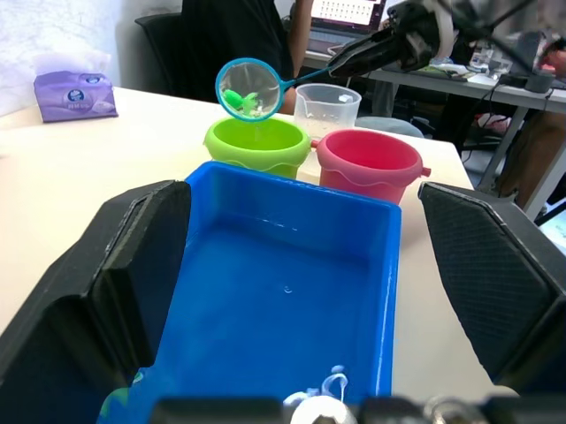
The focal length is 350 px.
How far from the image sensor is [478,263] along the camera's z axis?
7.1 centimetres

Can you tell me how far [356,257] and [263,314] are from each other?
11.4 cm

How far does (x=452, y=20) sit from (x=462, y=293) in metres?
0.34

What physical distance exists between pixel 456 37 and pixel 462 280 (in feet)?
1.14

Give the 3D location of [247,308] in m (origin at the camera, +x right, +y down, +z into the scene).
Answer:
(-0.026, 0.077, 0.272)

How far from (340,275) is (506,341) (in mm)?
253

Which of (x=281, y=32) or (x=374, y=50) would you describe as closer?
(x=374, y=50)

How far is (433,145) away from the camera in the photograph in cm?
69.1

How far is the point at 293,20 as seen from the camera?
1.04 metres

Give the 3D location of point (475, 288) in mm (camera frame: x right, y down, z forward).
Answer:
(42, 17, 73)

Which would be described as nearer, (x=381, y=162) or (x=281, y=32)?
(x=381, y=162)

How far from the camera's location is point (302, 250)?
0.34 m

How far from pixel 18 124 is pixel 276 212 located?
529mm

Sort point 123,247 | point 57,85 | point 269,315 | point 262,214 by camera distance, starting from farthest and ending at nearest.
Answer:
point 57,85 > point 262,214 > point 269,315 > point 123,247

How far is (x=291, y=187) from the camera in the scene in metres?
0.34

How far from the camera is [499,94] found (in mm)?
1099

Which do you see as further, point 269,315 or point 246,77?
point 246,77

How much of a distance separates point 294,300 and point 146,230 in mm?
232

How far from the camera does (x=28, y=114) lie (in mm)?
630

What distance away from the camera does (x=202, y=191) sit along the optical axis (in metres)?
0.34

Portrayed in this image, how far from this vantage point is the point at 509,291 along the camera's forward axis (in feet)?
0.21

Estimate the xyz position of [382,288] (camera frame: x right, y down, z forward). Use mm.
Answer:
(68, 52, 230)

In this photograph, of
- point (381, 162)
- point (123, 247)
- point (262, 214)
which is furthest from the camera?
point (381, 162)
